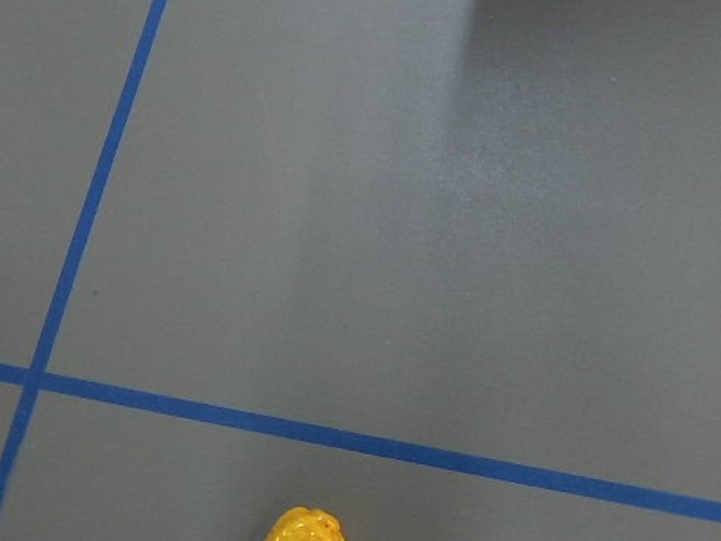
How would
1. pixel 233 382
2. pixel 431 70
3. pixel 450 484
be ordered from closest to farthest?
pixel 450 484 < pixel 233 382 < pixel 431 70

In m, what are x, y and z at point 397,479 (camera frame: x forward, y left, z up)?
(0.378, -0.020, -0.115)

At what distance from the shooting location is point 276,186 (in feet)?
1.398

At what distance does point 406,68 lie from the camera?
0.436 metres

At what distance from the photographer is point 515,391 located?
0.383 metres

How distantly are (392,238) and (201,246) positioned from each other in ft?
0.388

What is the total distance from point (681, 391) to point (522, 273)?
0.354 ft

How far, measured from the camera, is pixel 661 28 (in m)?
0.425

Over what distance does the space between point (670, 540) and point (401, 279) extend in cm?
20.0

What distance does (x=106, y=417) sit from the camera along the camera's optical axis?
15.84 inches

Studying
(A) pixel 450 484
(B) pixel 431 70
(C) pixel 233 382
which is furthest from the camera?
(B) pixel 431 70

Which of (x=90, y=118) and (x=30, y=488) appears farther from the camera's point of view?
(x=90, y=118)

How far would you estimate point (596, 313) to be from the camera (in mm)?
388

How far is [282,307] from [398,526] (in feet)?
0.458

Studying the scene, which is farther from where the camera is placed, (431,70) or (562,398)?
(431,70)

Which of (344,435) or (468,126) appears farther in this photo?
(468,126)

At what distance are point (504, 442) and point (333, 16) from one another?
0.292 m

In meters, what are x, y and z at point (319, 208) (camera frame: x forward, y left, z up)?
(0.420, 0.025, 0.038)

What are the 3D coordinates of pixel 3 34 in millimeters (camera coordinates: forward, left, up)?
(473, 248, 164)

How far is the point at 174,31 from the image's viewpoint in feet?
1.510

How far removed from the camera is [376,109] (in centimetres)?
43.2

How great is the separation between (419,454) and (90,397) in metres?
0.195

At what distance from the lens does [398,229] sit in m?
0.412
